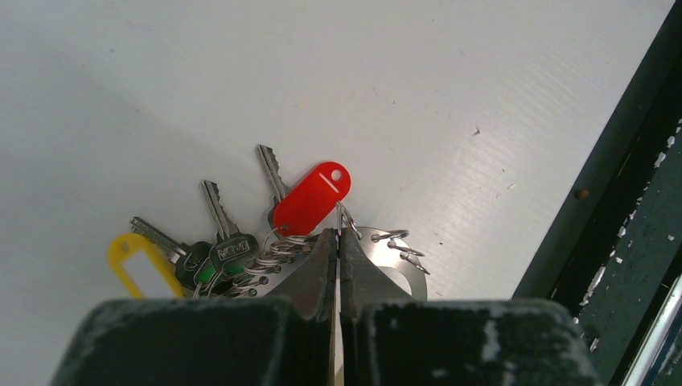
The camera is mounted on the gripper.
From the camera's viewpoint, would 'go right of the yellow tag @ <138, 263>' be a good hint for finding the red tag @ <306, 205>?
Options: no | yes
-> yes
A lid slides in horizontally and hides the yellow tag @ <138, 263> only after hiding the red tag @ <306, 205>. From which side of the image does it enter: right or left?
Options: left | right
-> right
